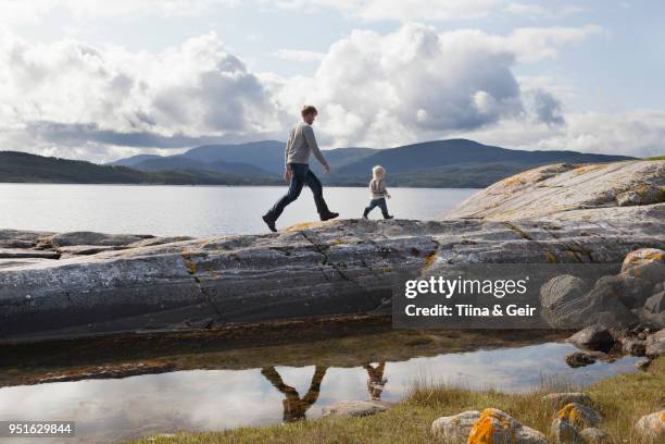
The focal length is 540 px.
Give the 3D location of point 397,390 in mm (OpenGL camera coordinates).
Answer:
(1221, -3170, -10172)

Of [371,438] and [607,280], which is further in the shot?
[607,280]

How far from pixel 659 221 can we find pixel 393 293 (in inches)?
431

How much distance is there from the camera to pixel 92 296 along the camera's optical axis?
13.7 metres

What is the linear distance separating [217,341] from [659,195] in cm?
1959

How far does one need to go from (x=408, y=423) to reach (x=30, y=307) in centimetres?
997

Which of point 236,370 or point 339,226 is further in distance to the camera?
point 339,226

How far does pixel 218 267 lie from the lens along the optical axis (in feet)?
49.1

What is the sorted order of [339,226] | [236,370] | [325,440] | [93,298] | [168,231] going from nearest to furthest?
[325,440] → [236,370] → [93,298] → [339,226] → [168,231]

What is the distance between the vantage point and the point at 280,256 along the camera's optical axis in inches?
611

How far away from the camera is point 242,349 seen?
1273 centimetres

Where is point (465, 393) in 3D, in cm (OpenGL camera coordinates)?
(234, -300, -945)

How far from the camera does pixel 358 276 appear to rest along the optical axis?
15.7 m

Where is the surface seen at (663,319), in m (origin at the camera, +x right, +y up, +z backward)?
(8.76, -2.58, -14.27)

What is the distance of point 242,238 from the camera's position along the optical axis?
53.4 ft

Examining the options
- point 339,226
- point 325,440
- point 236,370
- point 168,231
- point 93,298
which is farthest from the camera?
point 168,231

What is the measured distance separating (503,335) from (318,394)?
670 centimetres

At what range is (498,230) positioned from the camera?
59.3 feet

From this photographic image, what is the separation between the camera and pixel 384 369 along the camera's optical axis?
37.5ft

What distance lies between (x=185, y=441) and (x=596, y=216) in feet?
57.0

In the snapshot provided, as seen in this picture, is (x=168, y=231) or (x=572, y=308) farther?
(x=168, y=231)

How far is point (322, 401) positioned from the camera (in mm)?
9609

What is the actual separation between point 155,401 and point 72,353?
4013mm
